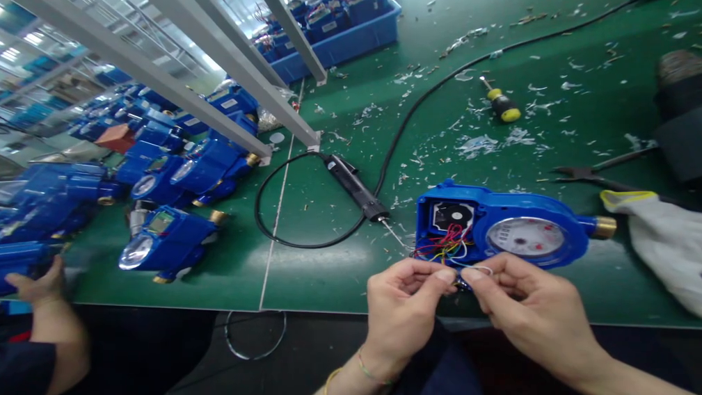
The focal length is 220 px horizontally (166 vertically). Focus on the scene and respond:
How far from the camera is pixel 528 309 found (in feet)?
0.496

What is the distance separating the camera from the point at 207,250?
0.457 meters

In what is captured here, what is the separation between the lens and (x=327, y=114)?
544 mm

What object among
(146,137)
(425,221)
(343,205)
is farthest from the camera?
(146,137)

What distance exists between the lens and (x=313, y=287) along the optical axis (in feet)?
1.077

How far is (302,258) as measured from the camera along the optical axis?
14.28 inches

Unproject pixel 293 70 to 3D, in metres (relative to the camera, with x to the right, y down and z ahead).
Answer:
(-0.166, -0.489, 0.657)

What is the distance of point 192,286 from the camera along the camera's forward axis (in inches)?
16.38

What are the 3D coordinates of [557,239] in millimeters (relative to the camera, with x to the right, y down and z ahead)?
(182, 50, 186)

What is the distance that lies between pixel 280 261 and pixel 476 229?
31.2 cm

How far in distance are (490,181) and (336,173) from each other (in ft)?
0.795

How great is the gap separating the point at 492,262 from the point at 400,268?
0.081 m

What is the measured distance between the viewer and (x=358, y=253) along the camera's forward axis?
332 millimetres

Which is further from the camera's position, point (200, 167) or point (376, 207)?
point (200, 167)

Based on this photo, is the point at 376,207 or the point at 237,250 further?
the point at 237,250

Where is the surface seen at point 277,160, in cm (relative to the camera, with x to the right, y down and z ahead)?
(-17.0, -11.5, 52.1)

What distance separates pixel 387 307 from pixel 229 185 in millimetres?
449

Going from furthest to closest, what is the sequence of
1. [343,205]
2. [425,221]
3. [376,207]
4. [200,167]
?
1. [200,167]
2. [343,205]
3. [376,207]
4. [425,221]

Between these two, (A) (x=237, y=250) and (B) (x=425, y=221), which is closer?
(B) (x=425, y=221)

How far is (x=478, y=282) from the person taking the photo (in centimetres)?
18.3

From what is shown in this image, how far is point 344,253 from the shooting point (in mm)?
341

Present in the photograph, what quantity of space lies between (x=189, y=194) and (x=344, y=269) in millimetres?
470

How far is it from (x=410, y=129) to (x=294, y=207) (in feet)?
0.990
